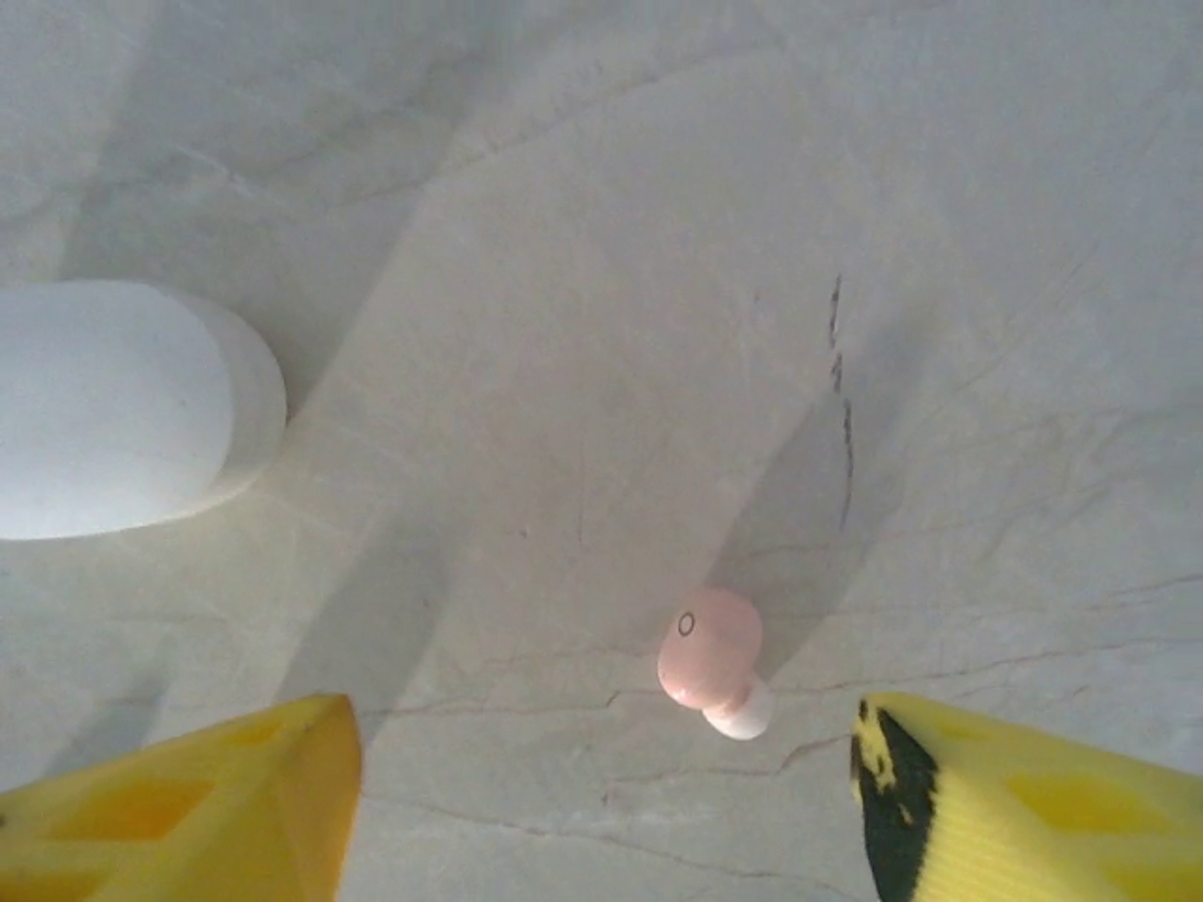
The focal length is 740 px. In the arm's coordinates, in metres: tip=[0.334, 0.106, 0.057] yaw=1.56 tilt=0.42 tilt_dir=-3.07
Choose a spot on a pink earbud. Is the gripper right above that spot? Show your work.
Pink earbud: pixel (709, 668)
Spot straight below the gripper: (613, 630)
Offset right in the picture ≈ 0.017 m
Offset up in the picture ≈ -0.003 m
Picture right, in the arm's axes = (cos(yaw), sin(yaw)) = (cos(1.56), sin(1.56)) = (0.011, 1.000)
Picture up, in the arm's axes = (-sin(yaw), cos(yaw)) = (-1.000, 0.011)
Move = offset right × picture right + offset up × picture up = 0.017 × (0.011, 1.000) + (-0.003) × (-1.000, 0.011) = (0.003, 0.017) m
New position = tip + move = (0.334, 0.106) + (0.003, 0.017) = (0.337, 0.123) m
Distance to move = √(0.003² + 0.017²) = 0.017 m
Lined up (within 0.02 m)? 0.017 < 0.02, so yes
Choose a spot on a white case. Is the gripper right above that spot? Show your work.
White case: pixel (113, 404)
Spot straight below the gripper: (613, 630)
Offset right in the picture ≈ -0.076 m
Offset up in the picture ≈ 0.042 m
Picture right, in the arm's axes = (cos(yaw), sin(yaw)) = (cos(1.56), sin(1.56)) = (0.011, 1.000)
Picture up, in the arm's axes = (-sin(yaw), cos(yaw)) = (-1.000, 0.011)
Move = offset right × picture right + offset up × picture up = -0.076 × (0.011, 1.000) + 0.042 × (-1.000, 0.011) = (-0.043, -0.076) m
New position = tip + move = (0.334, 0.106) + (-0.043, -0.076) = (0.291, 0.030) m
Distance to move = √((-0.043)² + (-0.076)²) = 0.087 m
Lined up (within 0.02 m)? 0.087 ≥ 0.02, so no
